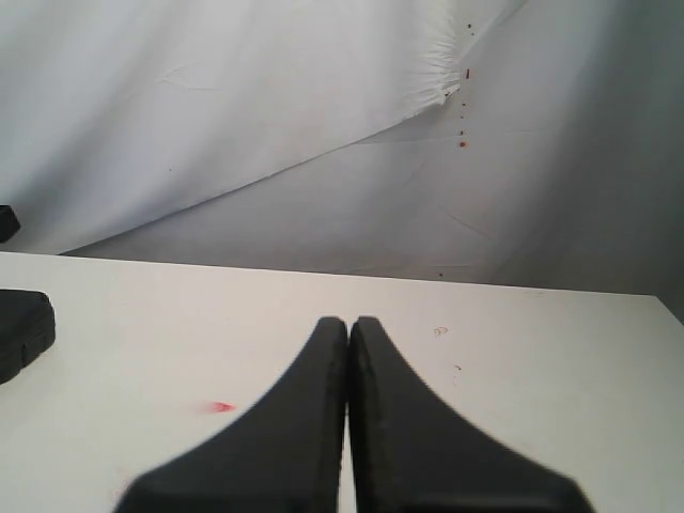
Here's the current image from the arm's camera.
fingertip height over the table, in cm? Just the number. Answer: 23.3
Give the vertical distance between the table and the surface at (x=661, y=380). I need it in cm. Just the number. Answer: 0.0
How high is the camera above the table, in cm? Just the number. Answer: 30.8
